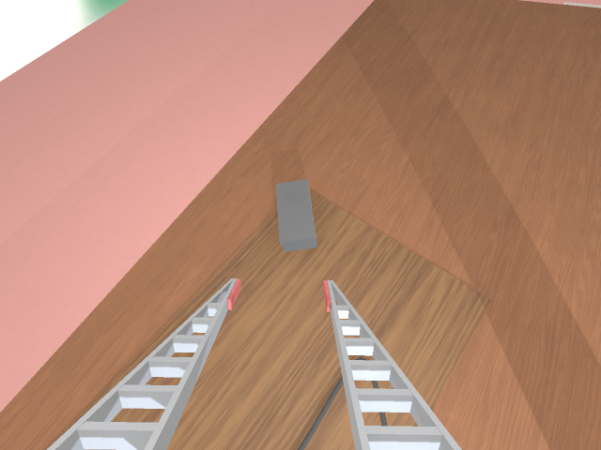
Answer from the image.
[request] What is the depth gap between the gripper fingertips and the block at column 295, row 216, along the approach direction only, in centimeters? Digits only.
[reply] 18.5
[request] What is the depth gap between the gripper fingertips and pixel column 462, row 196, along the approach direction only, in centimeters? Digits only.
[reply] 21.6
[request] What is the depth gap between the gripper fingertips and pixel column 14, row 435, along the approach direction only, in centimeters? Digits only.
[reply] 6.5
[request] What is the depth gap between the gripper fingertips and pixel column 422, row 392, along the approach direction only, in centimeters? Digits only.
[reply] 5.4
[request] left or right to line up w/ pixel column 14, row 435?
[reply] left
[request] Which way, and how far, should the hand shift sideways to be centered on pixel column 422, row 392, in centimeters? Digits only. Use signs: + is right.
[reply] 14.1
